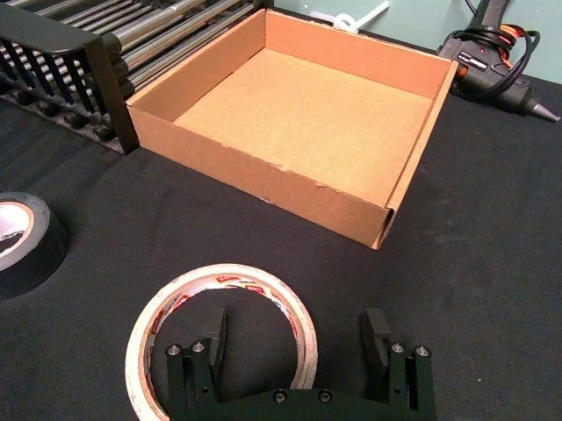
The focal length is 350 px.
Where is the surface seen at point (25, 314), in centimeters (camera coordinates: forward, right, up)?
(18.5, -13.9, -5.4)

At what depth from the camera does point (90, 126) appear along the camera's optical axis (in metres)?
0.277

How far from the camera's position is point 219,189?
247 millimetres

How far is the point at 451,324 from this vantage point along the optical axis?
0.190m

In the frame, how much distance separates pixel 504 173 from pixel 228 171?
0.213 m

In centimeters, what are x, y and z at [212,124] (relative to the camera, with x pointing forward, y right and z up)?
(29.2, -6.0, 7.8)

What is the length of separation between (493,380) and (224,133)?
0.797 ft

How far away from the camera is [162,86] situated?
265 mm

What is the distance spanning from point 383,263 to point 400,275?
1.3 cm

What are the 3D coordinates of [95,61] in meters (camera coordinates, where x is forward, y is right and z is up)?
(0.208, -0.114, 0.094)

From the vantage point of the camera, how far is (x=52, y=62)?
9.33 inches

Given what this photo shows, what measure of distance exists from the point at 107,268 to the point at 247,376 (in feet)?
0.343

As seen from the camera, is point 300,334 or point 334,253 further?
point 334,253

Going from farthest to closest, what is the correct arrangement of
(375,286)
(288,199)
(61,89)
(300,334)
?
(61,89), (288,199), (375,286), (300,334)

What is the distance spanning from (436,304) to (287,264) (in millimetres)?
89

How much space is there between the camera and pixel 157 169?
0.258m

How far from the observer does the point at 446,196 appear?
251 mm

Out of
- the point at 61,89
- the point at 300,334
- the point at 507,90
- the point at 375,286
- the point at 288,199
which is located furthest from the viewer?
the point at 507,90

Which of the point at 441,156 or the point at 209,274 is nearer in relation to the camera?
the point at 209,274

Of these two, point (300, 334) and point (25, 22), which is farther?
point (25, 22)

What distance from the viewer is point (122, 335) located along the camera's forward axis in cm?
18.0

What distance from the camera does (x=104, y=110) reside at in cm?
24.3

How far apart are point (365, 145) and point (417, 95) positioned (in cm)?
10.0
